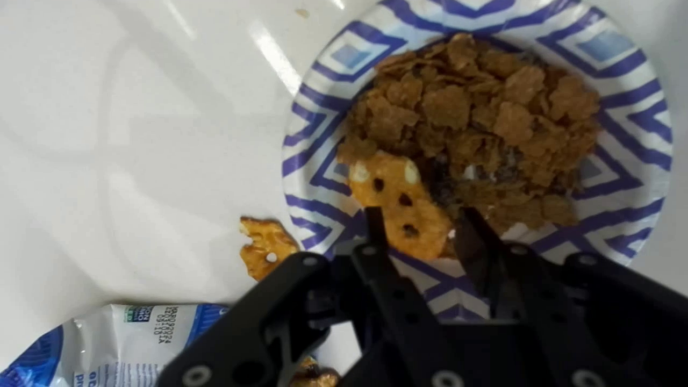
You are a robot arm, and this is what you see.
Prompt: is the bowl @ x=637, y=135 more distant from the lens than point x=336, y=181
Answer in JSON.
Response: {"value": false}

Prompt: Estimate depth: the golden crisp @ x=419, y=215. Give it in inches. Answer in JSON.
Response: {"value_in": 6.4}

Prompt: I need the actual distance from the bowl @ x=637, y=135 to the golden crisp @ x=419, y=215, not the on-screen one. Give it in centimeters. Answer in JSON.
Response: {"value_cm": 7.9}

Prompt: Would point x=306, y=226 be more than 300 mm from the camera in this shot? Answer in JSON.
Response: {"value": false}

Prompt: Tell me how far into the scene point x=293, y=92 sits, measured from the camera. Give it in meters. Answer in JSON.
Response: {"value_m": 0.185}

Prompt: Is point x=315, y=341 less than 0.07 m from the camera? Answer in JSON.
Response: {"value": false}

